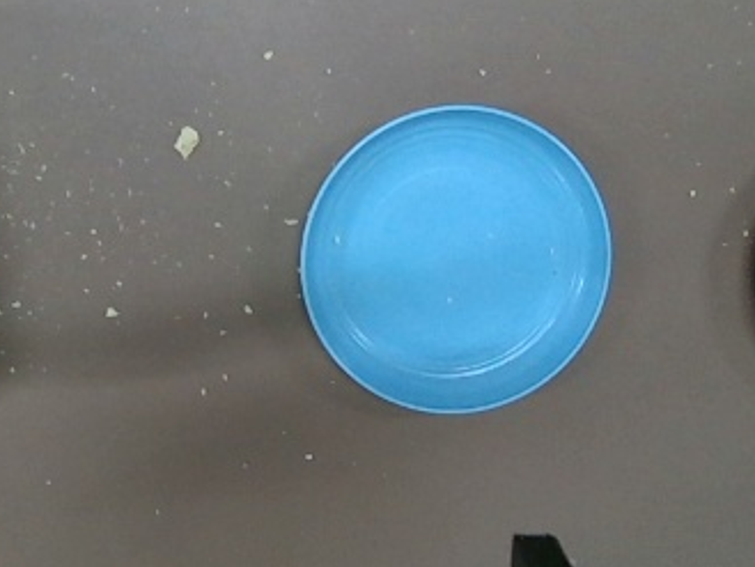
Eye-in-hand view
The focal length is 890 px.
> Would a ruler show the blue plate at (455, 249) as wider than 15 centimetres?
Yes
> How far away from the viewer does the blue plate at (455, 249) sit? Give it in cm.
Approximately 57.8 centimetres
